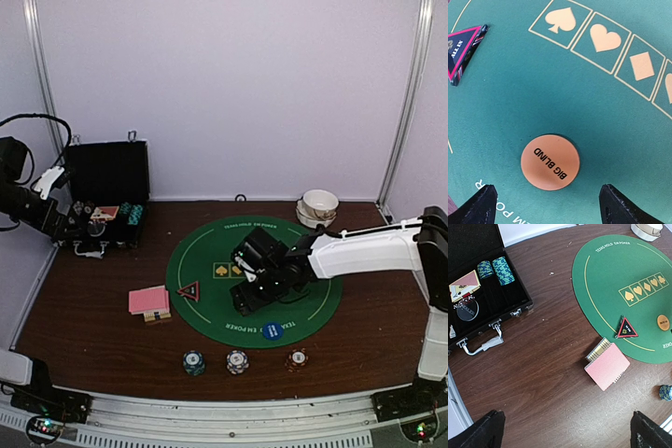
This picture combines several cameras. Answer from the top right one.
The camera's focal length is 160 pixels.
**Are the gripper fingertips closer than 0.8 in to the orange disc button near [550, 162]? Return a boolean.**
false

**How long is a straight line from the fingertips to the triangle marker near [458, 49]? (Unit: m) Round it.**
0.15 m

